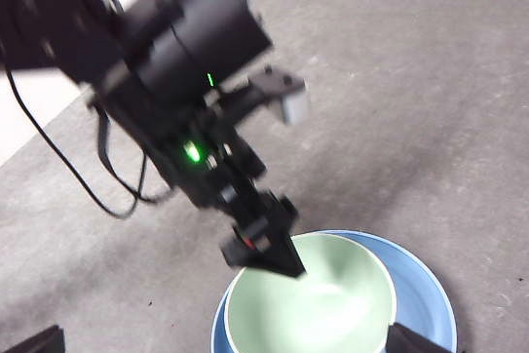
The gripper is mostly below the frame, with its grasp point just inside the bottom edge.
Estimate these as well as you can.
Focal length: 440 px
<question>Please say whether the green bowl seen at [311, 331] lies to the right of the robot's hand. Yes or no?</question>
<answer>yes</answer>
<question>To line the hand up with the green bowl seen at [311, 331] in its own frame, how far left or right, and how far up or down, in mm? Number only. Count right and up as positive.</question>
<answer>[76, -150]</answer>
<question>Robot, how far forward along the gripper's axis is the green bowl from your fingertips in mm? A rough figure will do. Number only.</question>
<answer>226</answer>
